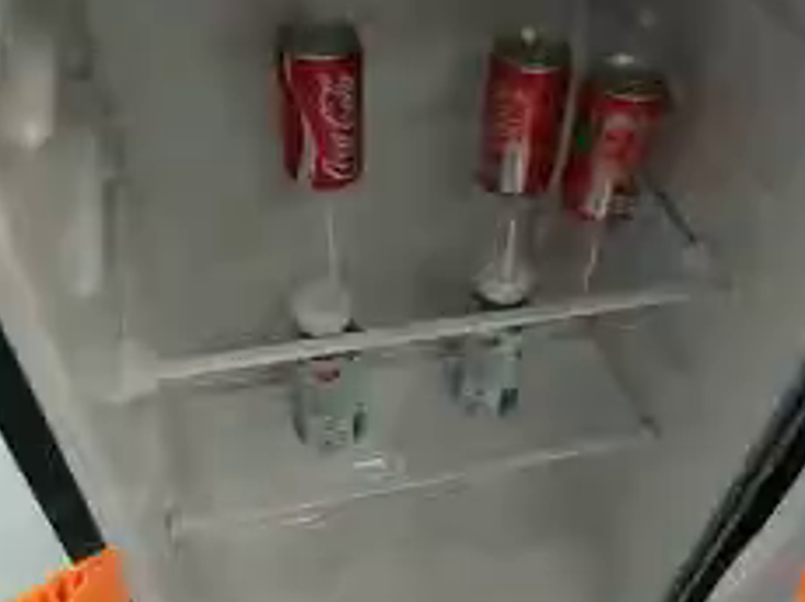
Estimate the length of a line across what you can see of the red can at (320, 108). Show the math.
Real span ~ 10.8 cm
Edge pixels: (320, 22), (320, 190)
Apparent span = 190 - 22 = 168 px
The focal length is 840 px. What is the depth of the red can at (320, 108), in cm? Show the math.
Depth = focal length * real span / apparent span = 840 * 10.8 / 168 = 54.0 cm
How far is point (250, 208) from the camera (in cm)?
68.3
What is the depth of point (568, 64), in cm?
55.2
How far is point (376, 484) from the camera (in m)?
0.64
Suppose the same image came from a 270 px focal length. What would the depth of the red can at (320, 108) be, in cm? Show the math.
Depth = focal length * real span / apparent span = 270 * 10.8 / 168 = 17.4 cm
